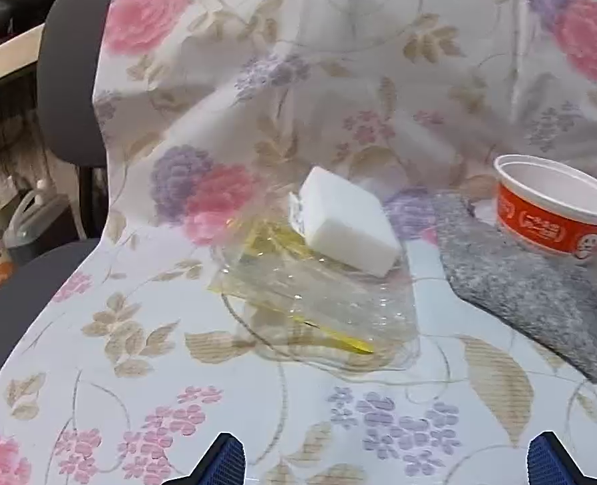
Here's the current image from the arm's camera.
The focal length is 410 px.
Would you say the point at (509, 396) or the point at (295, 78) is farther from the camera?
the point at (295, 78)
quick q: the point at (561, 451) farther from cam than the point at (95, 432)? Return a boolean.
false
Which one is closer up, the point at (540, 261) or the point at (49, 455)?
the point at (49, 455)
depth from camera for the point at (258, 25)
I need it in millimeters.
~373 millimetres
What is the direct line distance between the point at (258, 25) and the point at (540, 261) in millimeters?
~340 millimetres
